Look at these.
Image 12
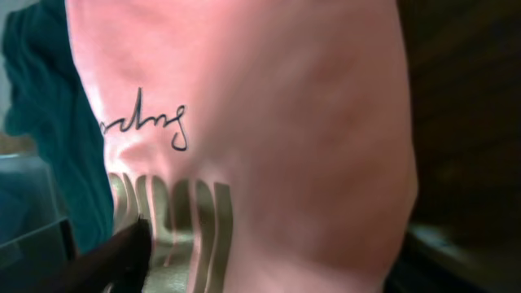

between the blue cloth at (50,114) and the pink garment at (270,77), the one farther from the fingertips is the blue cloth.
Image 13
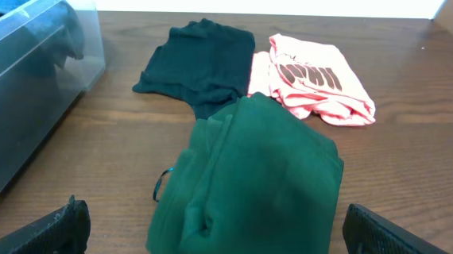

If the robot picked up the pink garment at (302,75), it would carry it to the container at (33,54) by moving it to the left in the frame.
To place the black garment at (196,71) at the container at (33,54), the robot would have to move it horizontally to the left in the image.
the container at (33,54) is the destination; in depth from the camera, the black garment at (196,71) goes closer
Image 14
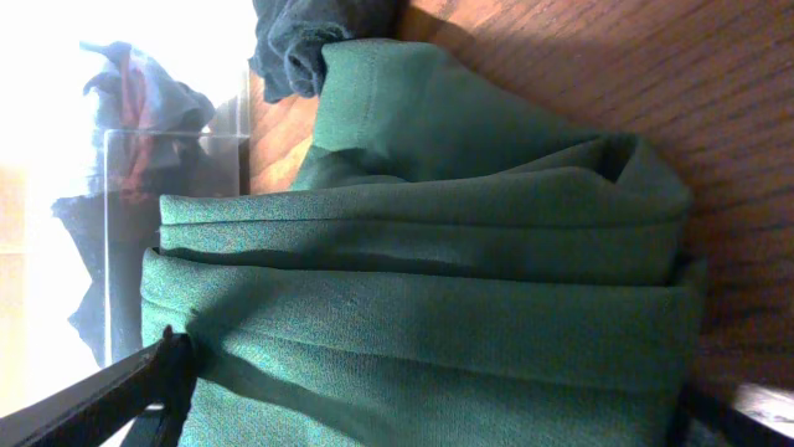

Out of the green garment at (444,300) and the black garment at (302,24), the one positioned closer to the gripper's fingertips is the green garment.
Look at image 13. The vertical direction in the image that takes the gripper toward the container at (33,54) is up.
